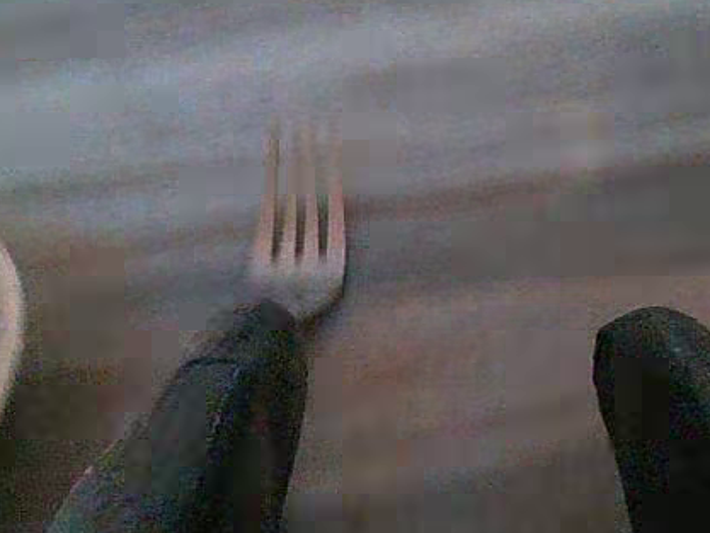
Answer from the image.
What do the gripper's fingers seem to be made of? They look like a dark, matte material such as rubber or plastic.
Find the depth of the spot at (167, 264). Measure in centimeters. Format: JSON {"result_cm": 15.8}
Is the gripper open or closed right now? The gripper is open.
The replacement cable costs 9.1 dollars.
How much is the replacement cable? The replacement cable costs 9.1 dollars.
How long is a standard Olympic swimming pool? A standard Olympic swimming pool is 50 metres long.
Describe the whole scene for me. A fork lies on a streaky grey and brown surface, with its tines pointing away from the camera. Parts of a gripper show at the bottom, and the pale curved edge of something can be seen at the far left. The picture is dim and blurry.
